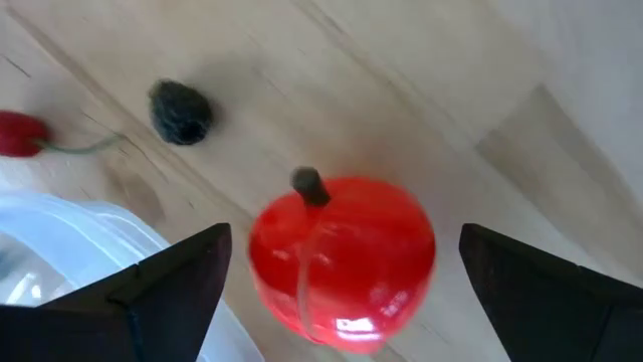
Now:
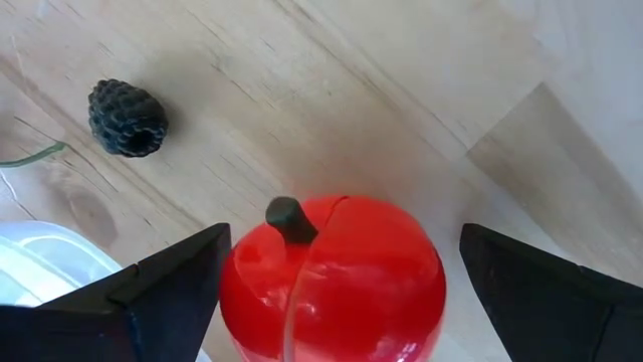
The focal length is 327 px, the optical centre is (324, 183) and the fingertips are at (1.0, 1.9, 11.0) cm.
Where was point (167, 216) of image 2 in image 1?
[208, 199]
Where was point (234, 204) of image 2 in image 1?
[266, 189]
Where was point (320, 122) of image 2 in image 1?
[345, 117]
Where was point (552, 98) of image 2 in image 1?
[550, 98]
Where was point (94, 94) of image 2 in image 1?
[155, 91]
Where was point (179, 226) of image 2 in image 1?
[217, 209]
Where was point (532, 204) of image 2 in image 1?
[535, 193]
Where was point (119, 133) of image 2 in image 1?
[175, 124]
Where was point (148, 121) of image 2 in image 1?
[198, 115]
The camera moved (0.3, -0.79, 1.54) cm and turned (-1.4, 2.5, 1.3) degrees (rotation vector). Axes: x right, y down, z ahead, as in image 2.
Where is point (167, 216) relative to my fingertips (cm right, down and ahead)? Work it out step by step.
In image 1: (208, 199)
Lens distortion: small
Corrected for the turn = (208, 199) rotated by (1.4, -2.5, -1.3) degrees = (192, 194)
Parallax in x = 192 - 167 = 25 px
Pixels from centre = 192 - 324 = -132 px
Depth = (focal length × move right - pixels from centre × move ahead) / parallax = (327 × 0.3 - (-132) × 1.54) / 25 = (98.1 - (-203.28)) / 25 = 301.38 / 25 = 12.1 cm
Right of the camera = (x - centre x) × depth / focal length = (167 - 324) × 12.1 / 327 = -5.8 cm
Down from the camera = (y - centre y) × depth / focal length = (216 - 183) × 12.1 / 327 = 1.2 cm
Offset = (right, down, depth) - fingertips = (-5.8, 1.2, 12.1) - (1.0, 1.9, 11.0) = (-6.8, -0.7, 1.1) cm
Between the fingers? no
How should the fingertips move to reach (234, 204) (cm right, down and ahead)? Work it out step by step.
In image 1: (266, 189)
Lens distortion: small
Corrected for the turn = (266, 189) rotated by (1.4, -2.5, -1.3) degrees = (251, 183)
Parallax in y = 183 - 204 = -21 px
Pixels from centre = 183 - 183 = 0 px
Depth = (focal length × move down - pixels from centre × move ahead) / parallax = (327 × (-0.79) - 0 × 1.54) / (-21) = (-258.33 - 0) / (-21) = -258.33 / (-21) = 12.3 cm
Right of the camera = (x - centre x) × depth / focal length = (234 - 324) × 12.3 / 327 = -3.4 cm
Down from the camera = (y - centre y) × depth / focal length = (204 - 183) × 12.3 / 327 = 0.8 cm
Offset = (right, down, depth) - fingertips = (-3.4, 0.8, 12.3) - (1.0, 1.9, 11.0) = (-4.4, -1.1, 1.3) cm
Between the fingers? no
